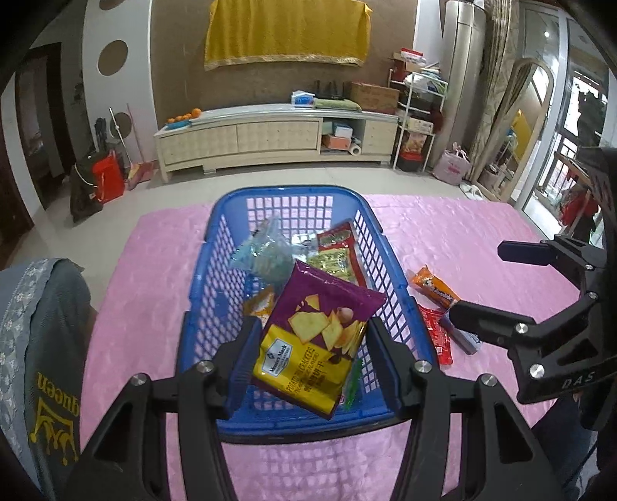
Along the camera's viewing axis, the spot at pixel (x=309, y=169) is 148 cm out.
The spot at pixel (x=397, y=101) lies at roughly 134 cm from the camera.
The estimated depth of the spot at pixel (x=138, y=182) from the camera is 140 cm.
